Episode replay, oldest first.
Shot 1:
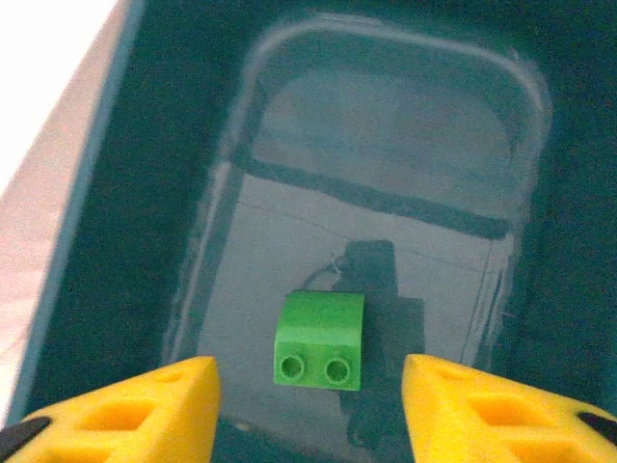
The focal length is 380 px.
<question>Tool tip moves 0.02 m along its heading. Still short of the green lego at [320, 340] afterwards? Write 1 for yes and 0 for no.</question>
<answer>1</answer>
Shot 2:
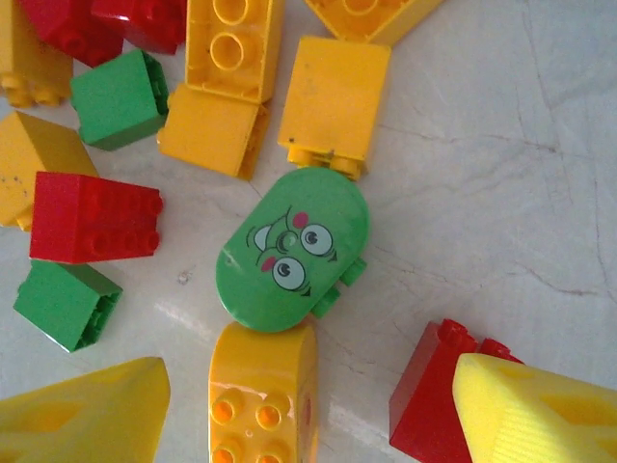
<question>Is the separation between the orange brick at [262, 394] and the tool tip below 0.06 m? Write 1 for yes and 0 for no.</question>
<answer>1</answer>
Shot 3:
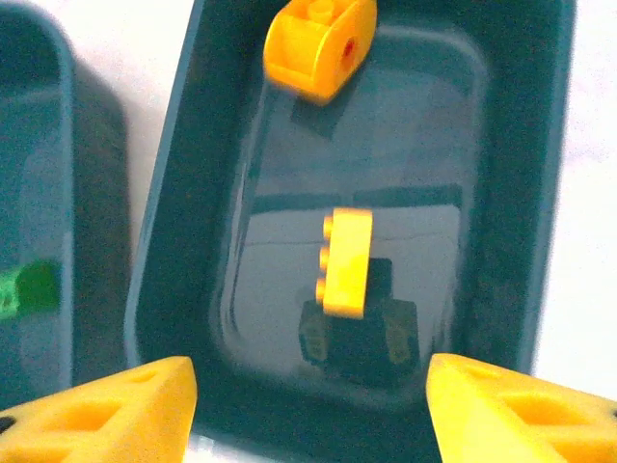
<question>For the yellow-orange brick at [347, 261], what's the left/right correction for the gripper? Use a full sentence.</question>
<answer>The TCP must translate sideways to align with the yellow-orange brick at [347, 261], by 0.019 m right.</answer>
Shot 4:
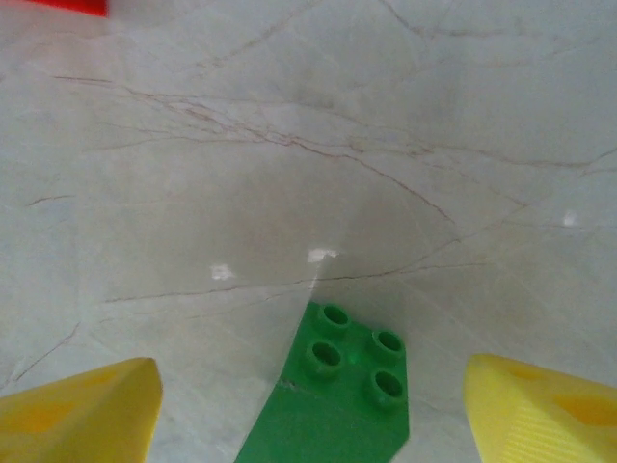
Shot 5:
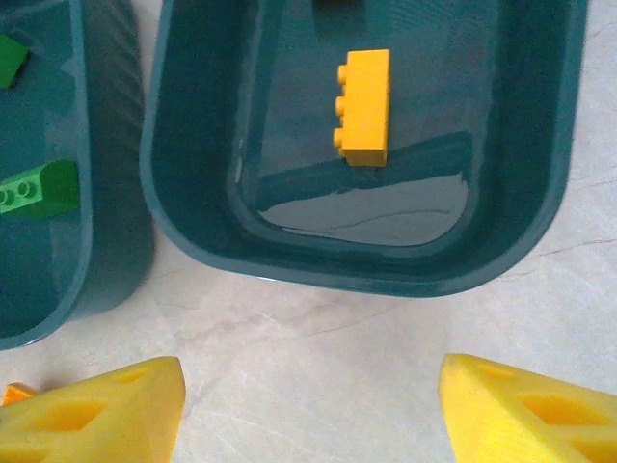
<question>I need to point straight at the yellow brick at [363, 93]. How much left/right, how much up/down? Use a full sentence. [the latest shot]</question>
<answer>Pointing the fingers straight at the yellow brick at [363, 93] calls for a shift of 0.026 m right and 0.053 m up.</answer>
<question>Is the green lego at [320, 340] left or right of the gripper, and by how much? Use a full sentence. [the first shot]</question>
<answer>The horizontal offset in the image from the tool tip to the green lego at [320, 340] is 0.004 m right.</answer>
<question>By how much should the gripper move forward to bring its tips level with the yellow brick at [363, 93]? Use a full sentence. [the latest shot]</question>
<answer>The gripper's remaining advance to be level with the yellow brick at [363, 93] is 0.123 m.</answer>
